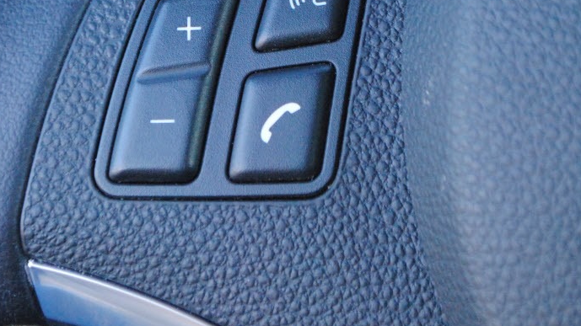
What is the Euclidean distance between the recessed button housing located at (240, 71) and the phone call button located at (282, 125)? Answer in a sentence.
The distance from the recessed button housing located at (240, 71) to the phone call button located at (282, 125) is 12 millimeters.
Depth reading at the recessed button housing located at (240, 71)? Answer in a sentence.
From the viewpoint of this photo, the recessed button housing located at (240, 71) is 208 millimeters away.
camera to the phone call button located at (282, 125) distance pls
Answer in a sentence.
In this image, the depth of the phone call button located at (282, 125) is roughly 201 millimeters.
What's the depth to the surface at (235, 112)? Answer in a sentence.
Along the camera's viewing axis, the surface at (235, 112) is 206 millimeters out.
